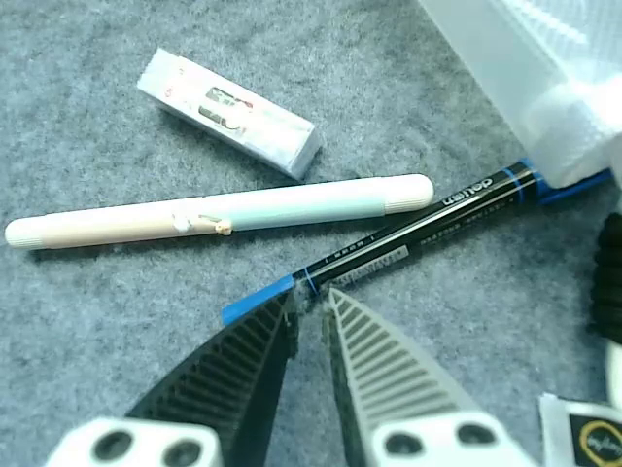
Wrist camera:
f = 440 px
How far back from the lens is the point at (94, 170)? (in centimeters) approximately 16.7cm
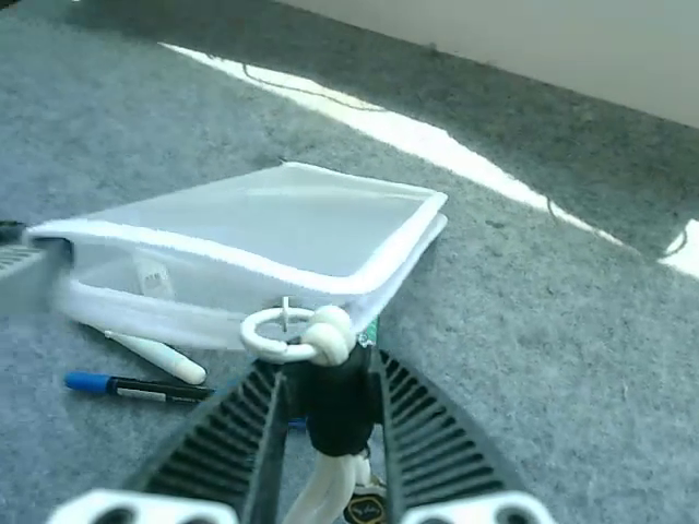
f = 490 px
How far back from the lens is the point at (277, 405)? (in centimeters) approximately 10.6cm
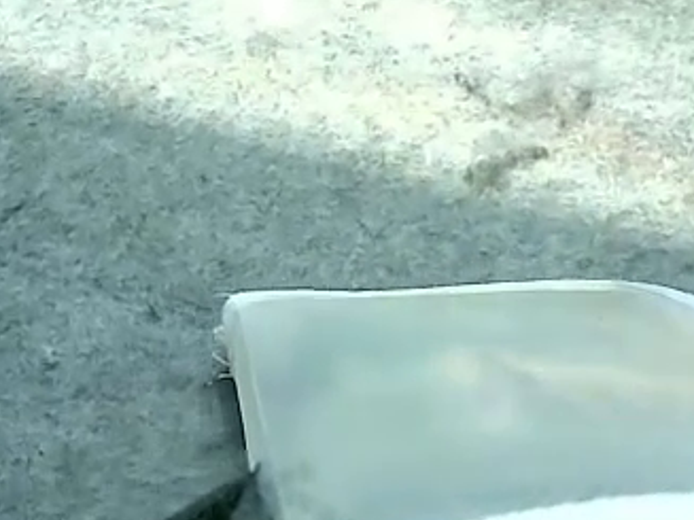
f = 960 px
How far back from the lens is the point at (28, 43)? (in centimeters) approximately 38.6cm
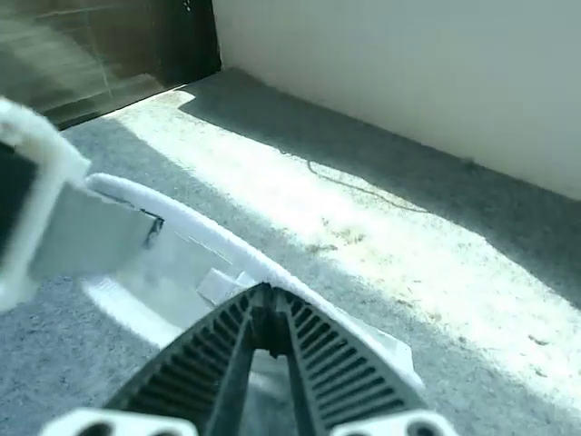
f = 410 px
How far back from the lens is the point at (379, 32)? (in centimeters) approximately 48.0cm
